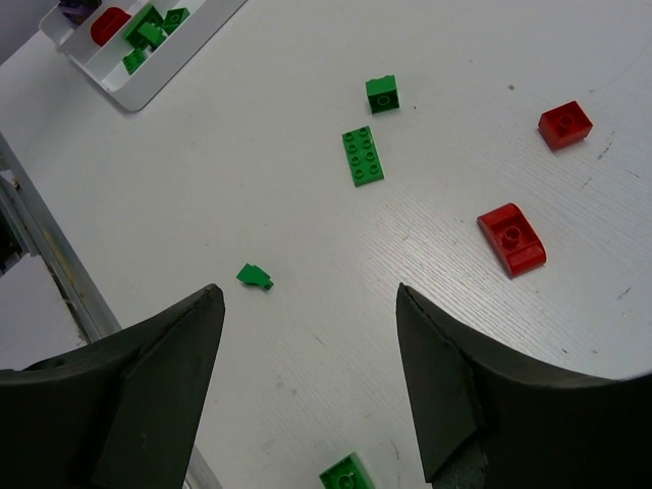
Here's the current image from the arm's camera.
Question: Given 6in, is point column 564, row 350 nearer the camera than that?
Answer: no

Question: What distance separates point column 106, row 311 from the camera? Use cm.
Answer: 45.9cm

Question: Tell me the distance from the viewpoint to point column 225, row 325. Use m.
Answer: 0.413m

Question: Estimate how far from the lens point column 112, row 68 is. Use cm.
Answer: 59.0cm

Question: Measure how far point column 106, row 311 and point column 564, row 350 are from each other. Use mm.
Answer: 471mm

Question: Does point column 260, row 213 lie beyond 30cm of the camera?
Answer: yes

